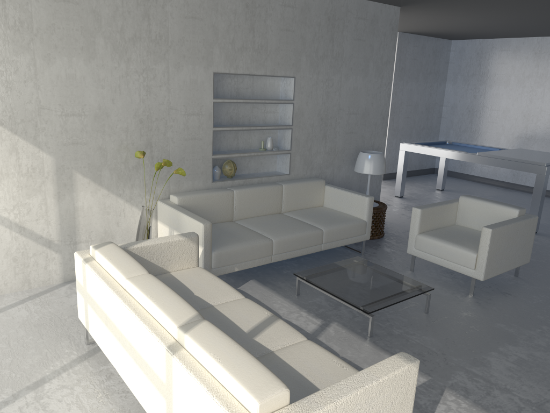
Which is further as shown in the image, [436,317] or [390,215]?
[390,215]

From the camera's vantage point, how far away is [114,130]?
3755 millimetres

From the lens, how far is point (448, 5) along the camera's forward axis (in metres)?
5.12

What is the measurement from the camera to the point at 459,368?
9.46 ft

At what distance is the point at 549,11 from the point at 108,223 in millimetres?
5074

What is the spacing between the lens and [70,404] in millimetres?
2412

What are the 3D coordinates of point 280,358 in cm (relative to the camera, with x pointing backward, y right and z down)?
(-222, 2, 71)

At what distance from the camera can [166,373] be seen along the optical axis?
1904 mm

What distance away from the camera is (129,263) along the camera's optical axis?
253 centimetres

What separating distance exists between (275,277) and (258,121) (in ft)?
5.43

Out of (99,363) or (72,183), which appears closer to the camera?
(99,363)

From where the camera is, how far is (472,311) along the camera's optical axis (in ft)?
11.9

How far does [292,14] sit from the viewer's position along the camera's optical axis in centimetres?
453

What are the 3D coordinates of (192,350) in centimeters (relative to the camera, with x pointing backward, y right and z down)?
(-184, -32, 56)

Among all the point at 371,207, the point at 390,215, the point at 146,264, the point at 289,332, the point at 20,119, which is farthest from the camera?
the point at 390,215

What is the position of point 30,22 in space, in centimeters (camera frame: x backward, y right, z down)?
(-324, -166, -125)

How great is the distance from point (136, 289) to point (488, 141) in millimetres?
7805

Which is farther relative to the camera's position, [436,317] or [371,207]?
[371,207]

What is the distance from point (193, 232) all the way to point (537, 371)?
92.4 inches

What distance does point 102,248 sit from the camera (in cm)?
273

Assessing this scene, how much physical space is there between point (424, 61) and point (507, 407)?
7.08 m

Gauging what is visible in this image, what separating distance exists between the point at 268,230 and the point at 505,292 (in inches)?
81.1

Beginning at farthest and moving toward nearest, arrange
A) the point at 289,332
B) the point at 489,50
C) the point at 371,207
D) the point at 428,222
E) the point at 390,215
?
the point at 489,50 > the point at 390,215 > the point at 371,207 > the point at 428,222 > the point at 289,332
